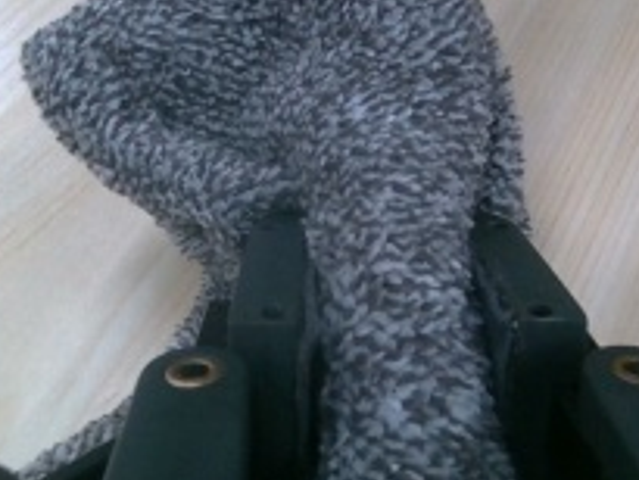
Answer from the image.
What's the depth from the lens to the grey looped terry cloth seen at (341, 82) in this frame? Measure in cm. 9.6 cm
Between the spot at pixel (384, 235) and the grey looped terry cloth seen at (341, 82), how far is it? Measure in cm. 2.6 cm
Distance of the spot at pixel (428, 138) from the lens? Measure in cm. 9.0 cm
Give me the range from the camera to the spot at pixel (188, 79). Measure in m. 0.110 m
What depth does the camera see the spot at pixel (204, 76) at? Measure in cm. 11.0 cm
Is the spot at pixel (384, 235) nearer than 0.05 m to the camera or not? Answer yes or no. no
